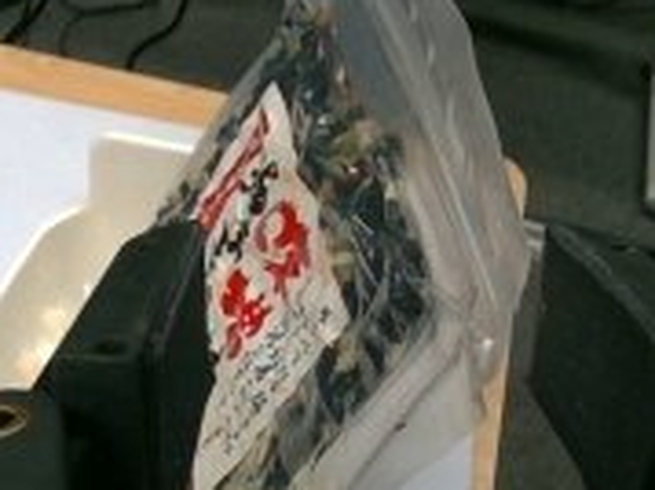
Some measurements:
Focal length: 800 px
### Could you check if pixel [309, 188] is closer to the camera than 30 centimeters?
yes

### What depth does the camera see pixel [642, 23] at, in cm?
181.3

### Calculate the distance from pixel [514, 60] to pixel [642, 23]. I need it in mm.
368

